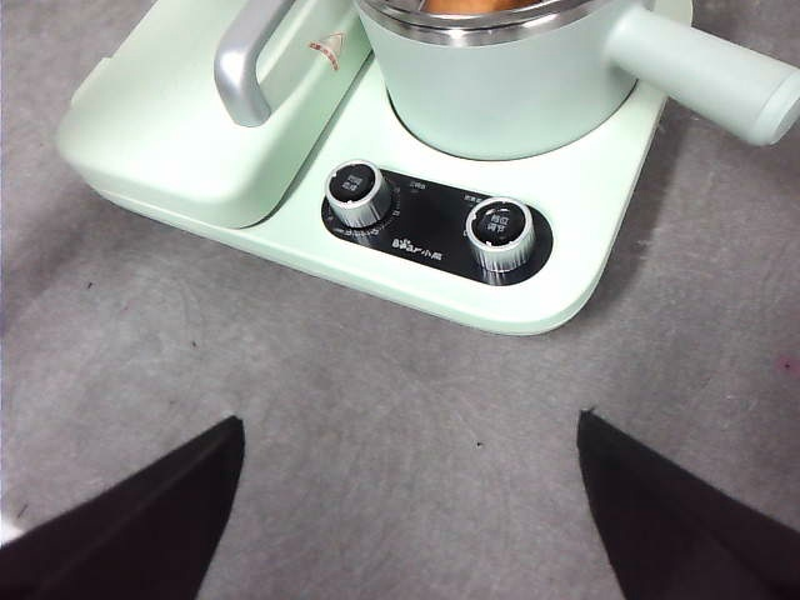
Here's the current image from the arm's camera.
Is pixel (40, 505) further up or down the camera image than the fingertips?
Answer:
down
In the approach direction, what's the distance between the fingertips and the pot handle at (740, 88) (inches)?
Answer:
5.7 in
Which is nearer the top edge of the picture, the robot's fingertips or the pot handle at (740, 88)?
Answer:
the pot handle at (740, 88)
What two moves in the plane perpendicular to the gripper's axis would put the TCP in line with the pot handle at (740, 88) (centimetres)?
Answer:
13.6 cm to the right and 6.9 cm up
